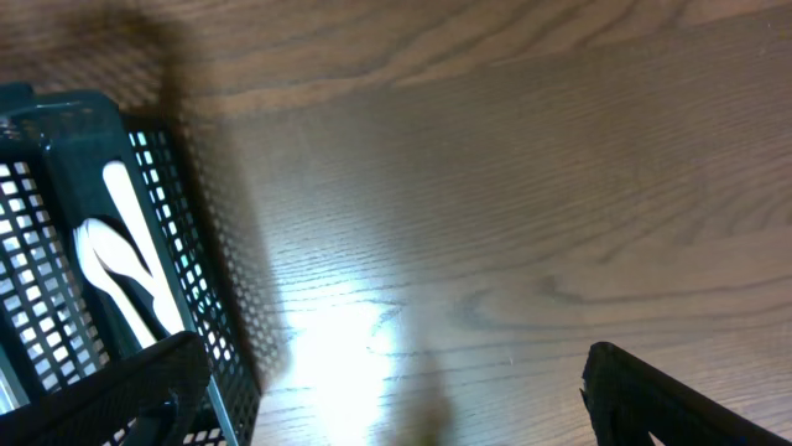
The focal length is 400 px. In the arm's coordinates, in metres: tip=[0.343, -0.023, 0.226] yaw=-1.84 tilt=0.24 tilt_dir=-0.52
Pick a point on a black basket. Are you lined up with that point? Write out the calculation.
Black basket: pixel (67, 134)
Spot straight below the gripper: (376, 205)
Error right in the image ≈ -0.230 m
Error up in the image ≈ 0.056 m
Image right, in the arm's axes = (cos(yaw), sin(yaw)) = (cos(-1.84), sin(-1.84)) = (-0.266, -0.964)
Image up, in the arm's axes = (-sin(yaw), cos(yaw)) = (0.964, -0.266)
Move = error right * image right + error up * image up = -0.230 * (-0.266, -0.964) + 0.056 * (0.964, -0.266) = (0.115, 0.207) m
New position = tip + move = (0.343, -0.023) + (0.115, 0.207) = (0.458, 0.184) m
Length of the move = sqrt(0.115^2 + 0.207^2) = 0.237 m
Lined up (within 0.02 m)? 0.237 >= 0.02, so no
